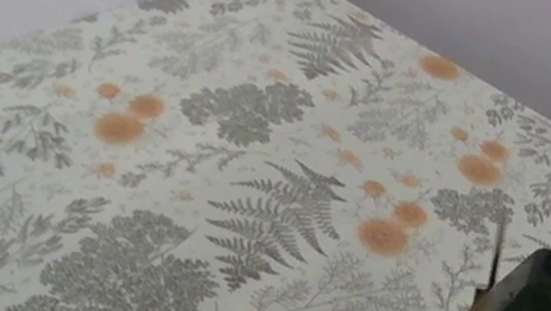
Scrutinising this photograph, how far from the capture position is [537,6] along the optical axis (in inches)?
29.19

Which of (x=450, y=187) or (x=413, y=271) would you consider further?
(x=450, y=187)

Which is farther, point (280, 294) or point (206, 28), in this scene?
point (206, 28)

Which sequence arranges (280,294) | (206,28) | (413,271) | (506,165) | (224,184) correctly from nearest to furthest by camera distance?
(280,294)
(413,271)
(224,184)
(506,165)
(206,28)

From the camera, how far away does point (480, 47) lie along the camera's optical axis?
0.806 meters

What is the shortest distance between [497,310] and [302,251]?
0.853 ft

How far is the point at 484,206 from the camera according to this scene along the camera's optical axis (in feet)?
1.915

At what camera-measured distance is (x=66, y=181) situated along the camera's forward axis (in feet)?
1.732

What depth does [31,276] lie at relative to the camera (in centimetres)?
45.5

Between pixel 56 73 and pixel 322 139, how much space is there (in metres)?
0.245

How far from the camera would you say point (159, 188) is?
1.765ft

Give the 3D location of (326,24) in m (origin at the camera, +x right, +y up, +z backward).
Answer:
(0.060, 0.149, -0.788)

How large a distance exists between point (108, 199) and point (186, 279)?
0.311ft

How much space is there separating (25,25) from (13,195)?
8.70 inches

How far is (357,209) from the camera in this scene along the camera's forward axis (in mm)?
555

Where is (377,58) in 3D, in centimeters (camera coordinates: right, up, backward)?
(11.3, 10.5, -74.8)

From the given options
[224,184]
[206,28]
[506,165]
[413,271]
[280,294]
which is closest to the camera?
[280,294]

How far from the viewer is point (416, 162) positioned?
0.618 m

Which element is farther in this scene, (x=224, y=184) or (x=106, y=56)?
(x=106, y=56)

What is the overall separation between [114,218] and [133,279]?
2.32 inches

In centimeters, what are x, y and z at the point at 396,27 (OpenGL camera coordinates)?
(15.7, 16.4, -87.9)

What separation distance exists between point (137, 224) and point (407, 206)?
0.729 feet

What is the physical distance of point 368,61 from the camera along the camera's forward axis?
74.0 cm
